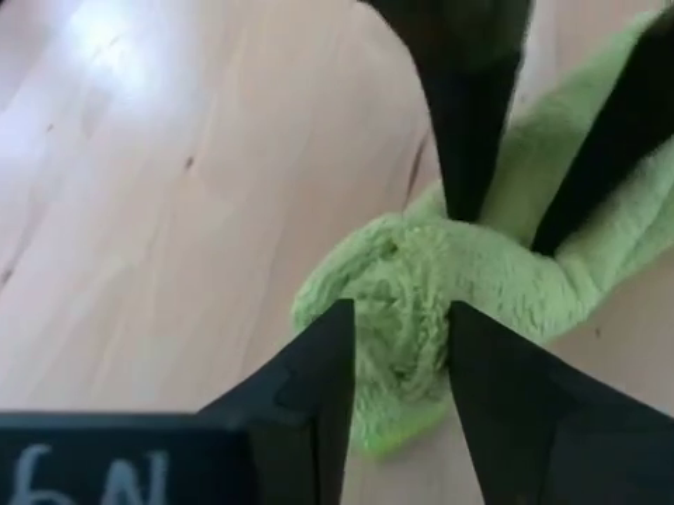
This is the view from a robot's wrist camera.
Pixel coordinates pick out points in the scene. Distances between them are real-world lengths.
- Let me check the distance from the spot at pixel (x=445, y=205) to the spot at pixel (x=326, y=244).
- 1.8 inches.
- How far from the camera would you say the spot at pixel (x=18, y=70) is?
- 9.2 inches.
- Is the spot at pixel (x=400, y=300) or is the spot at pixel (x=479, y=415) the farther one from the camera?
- The spot at pixel (x=400, y=300).
